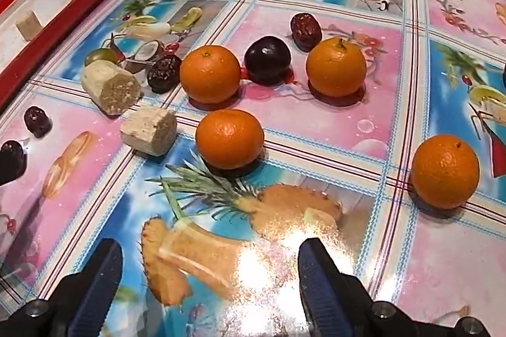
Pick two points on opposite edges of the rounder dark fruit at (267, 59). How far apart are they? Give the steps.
Real span: about 2.9 cm
Edge pixels: (244, 59), (291, 59)
Span in the image = 291 - 244 = 47 px
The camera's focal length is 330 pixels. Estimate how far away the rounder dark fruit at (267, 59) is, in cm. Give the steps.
Depth = focal length * real span / span in the image = 330 * 2.9 / 47 = 20.4 cm
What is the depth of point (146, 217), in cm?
16.8
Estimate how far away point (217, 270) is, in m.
0.145
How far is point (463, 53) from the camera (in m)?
0.182
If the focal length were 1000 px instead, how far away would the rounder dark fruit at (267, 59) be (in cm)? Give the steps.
Depth = focal length * real span / span in the image = 1000 * 2.9 / 47 = 61.7 cm
